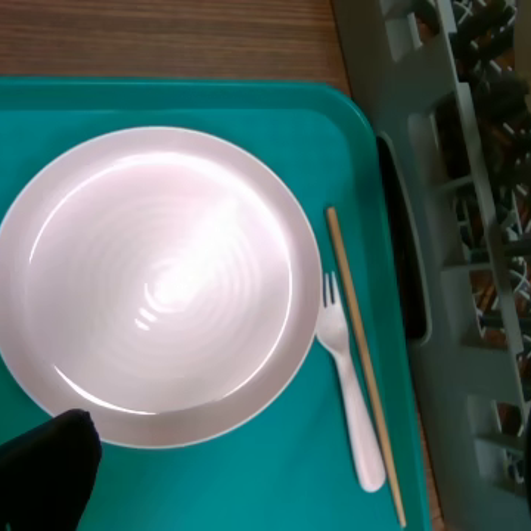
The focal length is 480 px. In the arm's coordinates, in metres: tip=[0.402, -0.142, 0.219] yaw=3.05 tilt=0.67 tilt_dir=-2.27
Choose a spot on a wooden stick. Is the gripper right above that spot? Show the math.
Wooden stick: at (331, 211)
Spot straight below the gripper: (180, 345)
Offset right in the picture ≈ 0.098 m
Offset up in the picture ≈ 0.090 m
Picture right, in the arm's axes = (cos(yaw), sin(yaw)) = (cos(3.05), sin(3.05)) = (-0.996, 0.091)
Picture up, in the arm's axes = (-sin(yaw), cos(yaw)) = (-0.091, -0.996)
Move = offset right × picture right + offset up × picture up = 0.098 × (-0.996, 0.091) + 0.090 × (-0.091, -0.996) = (-0.106, -0.081) m
Goal = tip + move = (0.402, -0.142) + (-0.106, -0.081) = (0.296, -0.223) m
Length of the move = √((-0.106)² + (-0.081)²) = 0.133 m
Lined up (within 0.02 m)? 0.133 ≥ 0.02, so no
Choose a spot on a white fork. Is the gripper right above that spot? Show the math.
White fork: at (331, 323)
Spot straight below the gripper: (180, 345)
Offset right in the picture ≈ 0.098 m
Offset up in the picture ≈ 0.013 m
Picture right, in the arm's axes = (cos(yaw), sin(yaw)) = (cos(3.05), sin(3.05)) = (-0.996, 0.091)
Picture up, in the arm's axes = (-sin(yaw), cos(yaw)) = (-0.091, -0.996)
Move = offset right × picture right + offset up × picture up = 0.098 × (-0.996, 0.091) + 0.013 × (-0.091, -0.996) = (-0.099, -0.004) m
Goal = tip + move = (0.402, -0.142) + (-0.099, -0.004) = (0.303, -0.146) m
Length of the move = √((-0.099)² + (-0.004)²) = 0.099 m
Lined up (within 0.02 m)? 0.099 ≥ 0.02, so no
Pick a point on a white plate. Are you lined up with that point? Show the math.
White plate: at (157, 272)
Spot straight below the gripper: (180, 345)
Offset right in the picture ≈ -0.016 m
Offset up in the picture ≈ 0.045 m
Picture right, in the arm's axes = (cos(yaw), sin(yaw)) = (cos(3.05), sin(3.05)) = (-0.996, 0.091)
Picture up, in the arm's axes = (-sin(yaw), cos(yaw)) = (-0.091, -0.996)
Move = offset right × picture right + offset up × picture up = -0.016 × (-0.996, 0.091) + 0.045 × (-0.091, -0.996) = (0.012, -0.046) m
Goal = tip + move = (0.402, -0.142) + (0.012, -0.046) = (0.414, -0.188) m
Length of the move = √(0.012² + (-0.046)²) = 0.048 m
Lined up (within 0.02 m)? 0.048 ≥ 0.02, so no
